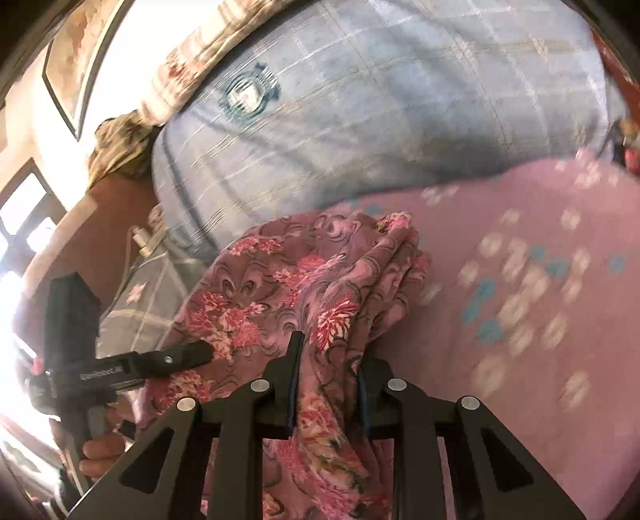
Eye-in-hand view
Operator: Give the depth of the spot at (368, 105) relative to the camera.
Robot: 31.6 cm
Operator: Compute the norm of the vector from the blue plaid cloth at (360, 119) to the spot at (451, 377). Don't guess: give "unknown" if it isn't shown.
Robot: 37.1 cm
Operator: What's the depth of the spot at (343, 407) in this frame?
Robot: 8.5 cm
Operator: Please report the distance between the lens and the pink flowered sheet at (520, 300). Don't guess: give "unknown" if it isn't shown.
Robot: 14.5 cm
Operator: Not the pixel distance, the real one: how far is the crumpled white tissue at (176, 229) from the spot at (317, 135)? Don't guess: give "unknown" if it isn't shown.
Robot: unknown
